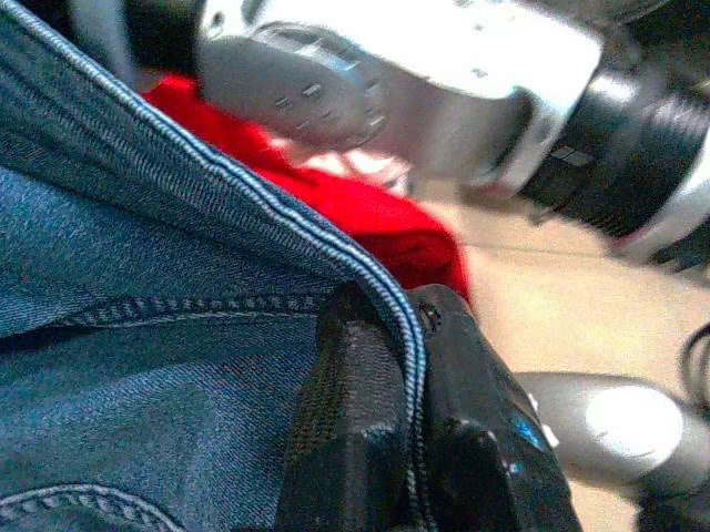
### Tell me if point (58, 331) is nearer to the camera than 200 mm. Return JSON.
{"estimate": true}

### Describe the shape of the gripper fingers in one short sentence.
They are long and taper towards rounded tips.

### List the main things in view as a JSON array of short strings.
["blue denim fabric", "black gripper fingers", "red cloth", "silver and black robot arm parts", "beige surface"]

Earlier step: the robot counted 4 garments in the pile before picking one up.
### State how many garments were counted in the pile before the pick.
4 garments

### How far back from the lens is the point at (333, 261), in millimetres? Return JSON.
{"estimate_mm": 78}

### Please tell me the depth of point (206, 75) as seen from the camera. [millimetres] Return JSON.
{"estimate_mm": 143}

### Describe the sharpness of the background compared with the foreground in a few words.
Background blurrier than the foreground

